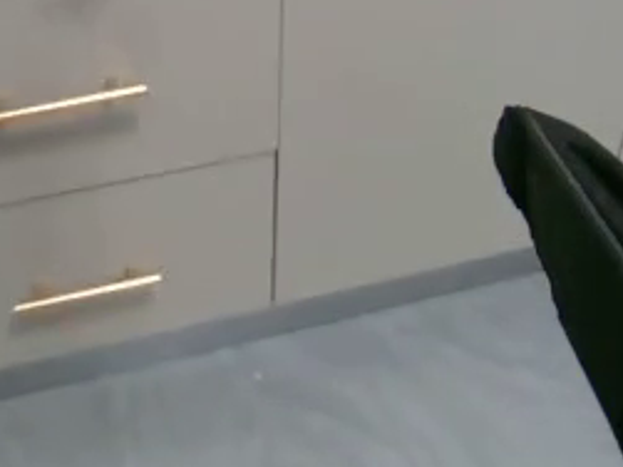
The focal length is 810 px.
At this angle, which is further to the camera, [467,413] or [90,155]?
[467,413]

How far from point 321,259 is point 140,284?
20.0 centimetres

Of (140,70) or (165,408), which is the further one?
(165,408)

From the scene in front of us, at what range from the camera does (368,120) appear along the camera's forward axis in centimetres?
77.7

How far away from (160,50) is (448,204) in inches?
15.32

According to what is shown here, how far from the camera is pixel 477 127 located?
84.5cm

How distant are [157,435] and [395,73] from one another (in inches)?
17.94

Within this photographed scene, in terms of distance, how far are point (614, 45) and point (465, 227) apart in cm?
23.5

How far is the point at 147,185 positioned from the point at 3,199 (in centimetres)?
13.0

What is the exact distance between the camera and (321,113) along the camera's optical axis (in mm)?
750

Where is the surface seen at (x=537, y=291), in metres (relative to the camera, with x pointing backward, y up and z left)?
(-1.085, -0.068, -0.266)

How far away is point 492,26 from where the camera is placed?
76.4 centimetres

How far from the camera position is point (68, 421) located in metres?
0.880

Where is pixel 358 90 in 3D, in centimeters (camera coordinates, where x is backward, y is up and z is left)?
(-75.0, 13.0, -3.9)

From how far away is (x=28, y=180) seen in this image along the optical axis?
0.668 m

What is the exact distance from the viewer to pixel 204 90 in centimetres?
68.1

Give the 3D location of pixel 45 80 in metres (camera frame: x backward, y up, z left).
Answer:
(-0.611, 0.121, 0.211)

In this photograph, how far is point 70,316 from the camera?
2.608 feet

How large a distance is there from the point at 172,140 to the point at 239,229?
0.452 ft

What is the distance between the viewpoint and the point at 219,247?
0.811 meters
